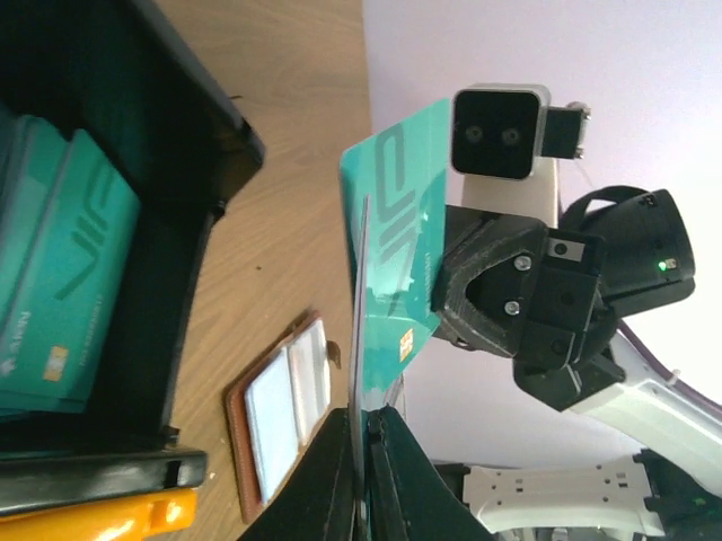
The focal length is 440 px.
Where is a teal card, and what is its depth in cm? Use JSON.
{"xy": [399, 166], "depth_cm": 11.5}
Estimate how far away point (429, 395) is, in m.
0.870
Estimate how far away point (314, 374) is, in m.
0.397
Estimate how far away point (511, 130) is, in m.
0.210
